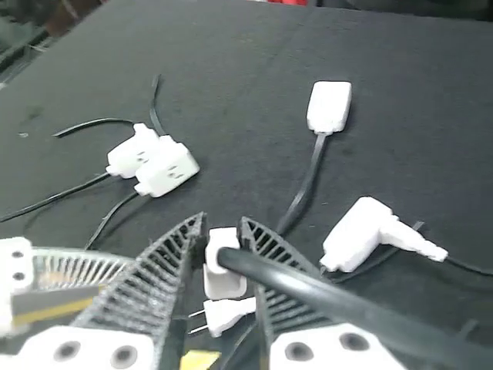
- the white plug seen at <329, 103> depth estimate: 32 cm.
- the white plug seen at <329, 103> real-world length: 5 cm.
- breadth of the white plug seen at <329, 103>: 4 cm.
